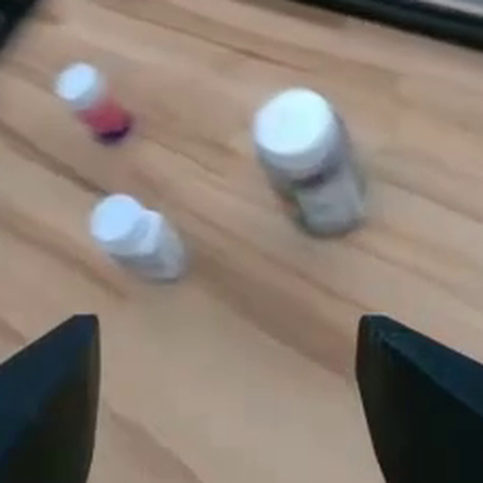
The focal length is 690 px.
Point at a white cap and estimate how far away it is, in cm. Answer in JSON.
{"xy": [296, 125], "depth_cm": 43.3}
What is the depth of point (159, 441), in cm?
50.1
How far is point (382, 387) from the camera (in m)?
0.10
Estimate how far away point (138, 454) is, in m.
0.50
